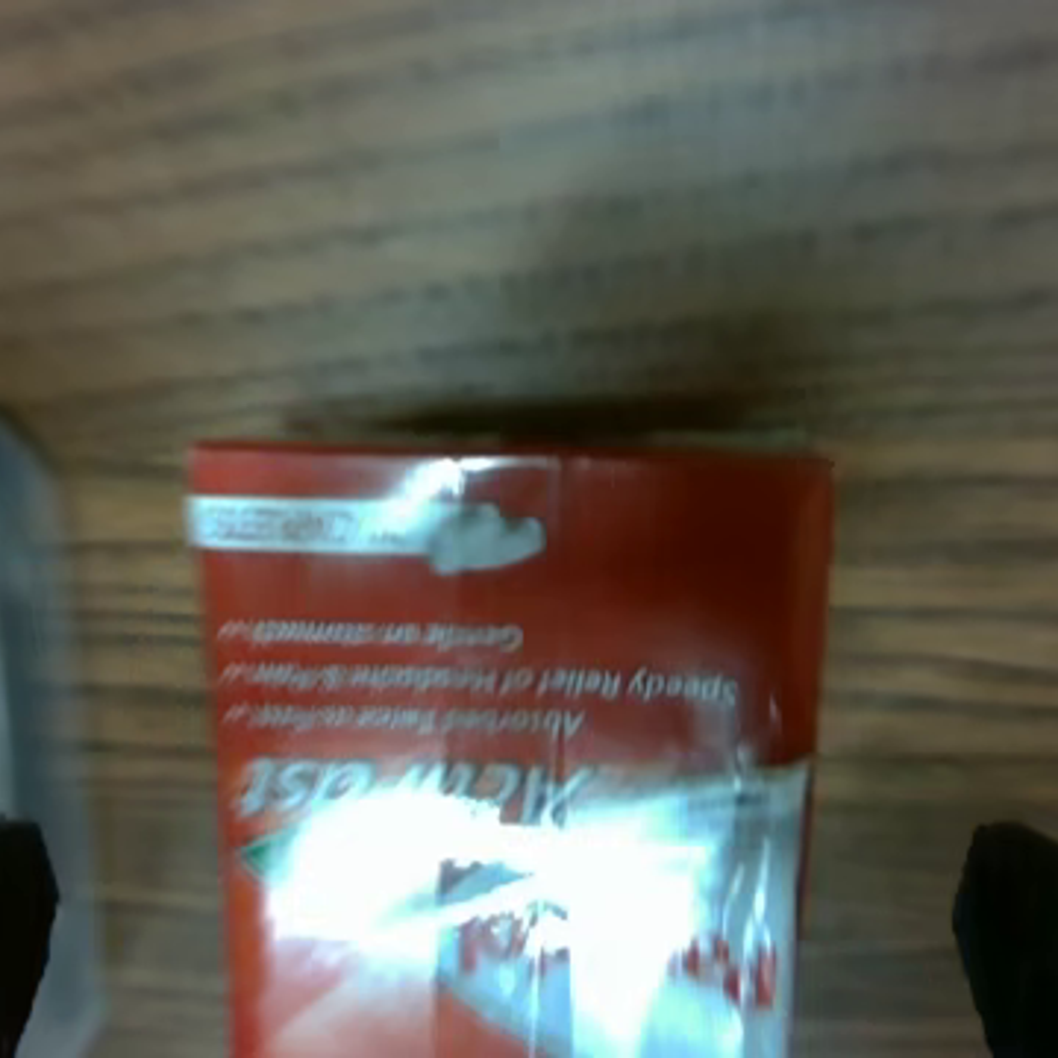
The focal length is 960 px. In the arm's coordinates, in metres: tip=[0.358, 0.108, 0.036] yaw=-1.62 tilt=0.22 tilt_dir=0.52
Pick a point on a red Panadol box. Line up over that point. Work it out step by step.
Red Panadol box: at (515, 621)
Going straight down, the gripper lands at: (489, 872)
Error right in the image ≈ 0.003 m
Error up in the image ≈ 0.026 m
Image right, in the arm's axes = (cos(yaw), sin(yaw)) = (cos(-1.62), sin(-1.62)) = (-0.049, -0.999)
Image up, in the arm's axes = (-sin(yaw), cos(yaw)) = (0.999, -0.049)
Move = error right × image right + error up × image up = 0.003 × (-0.049, -0.999) + 0.026 × (0.999, -0.049) = (0.026, -0.004) m
Target = tip + move = (0.358, 0.108) + (0.026, -0.004) = (0.384, 0.104) m
Length of the move = √(0.026² + (-0.004)²) = 0.026 m
Already lined up (within 0.02 m)? 0.026 ≥ 0.02, so no
